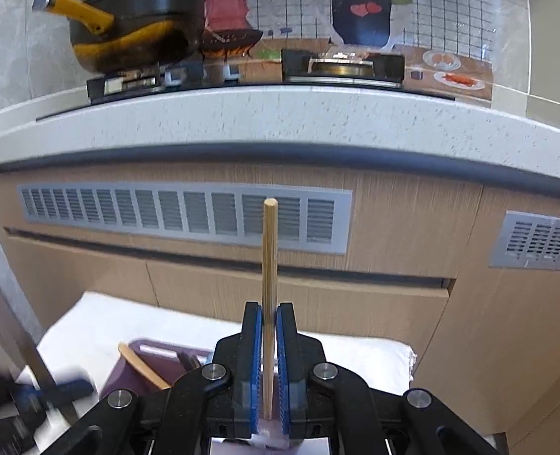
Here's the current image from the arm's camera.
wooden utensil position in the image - <143, 365>
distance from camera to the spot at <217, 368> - 7.7 cm.
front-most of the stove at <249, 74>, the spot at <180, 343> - The spot at <180, 343>.
